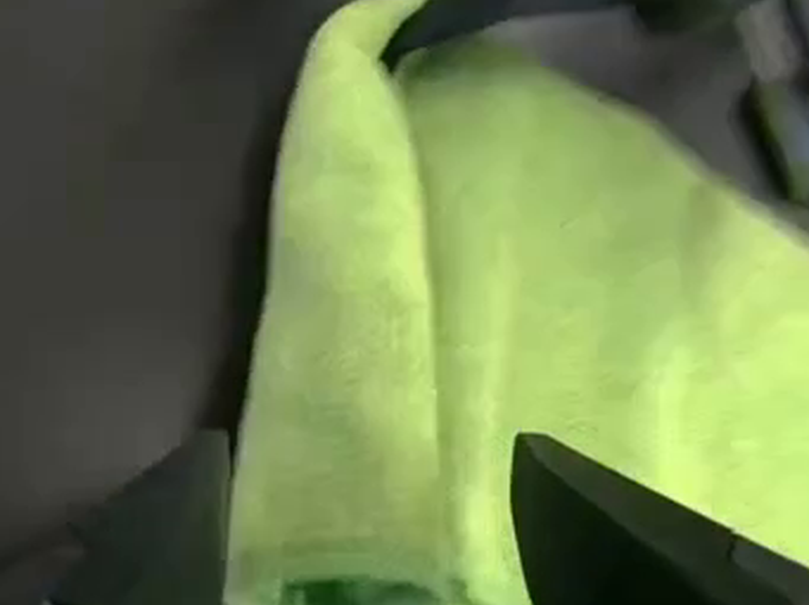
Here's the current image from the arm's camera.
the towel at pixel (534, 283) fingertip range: 0.108m
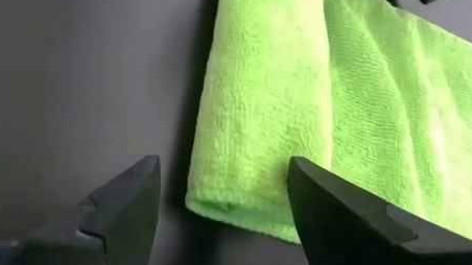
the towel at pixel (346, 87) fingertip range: 0.091m
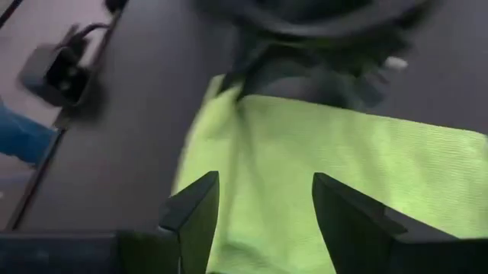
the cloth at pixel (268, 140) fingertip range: 0.116m
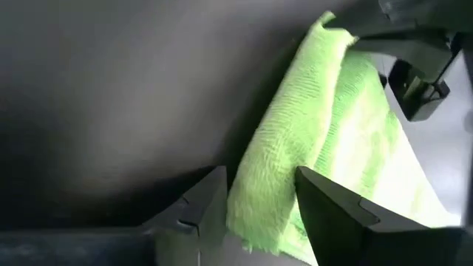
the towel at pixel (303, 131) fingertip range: 0.029m
